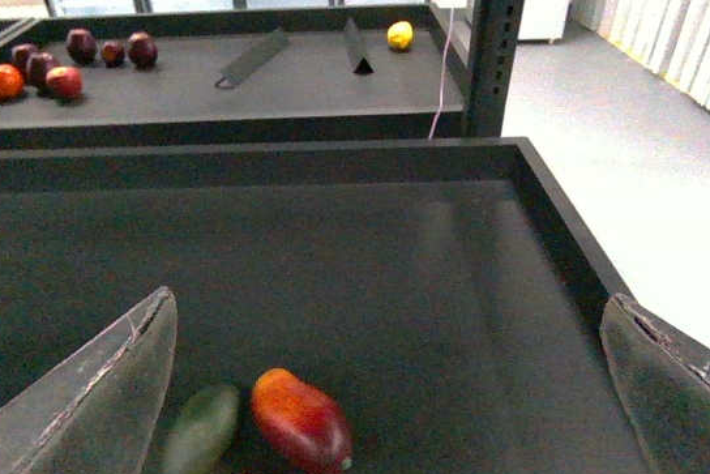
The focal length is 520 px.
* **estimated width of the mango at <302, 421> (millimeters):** 63
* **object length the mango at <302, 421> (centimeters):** 11.6
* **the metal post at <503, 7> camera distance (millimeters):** 744
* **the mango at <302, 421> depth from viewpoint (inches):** 18.1
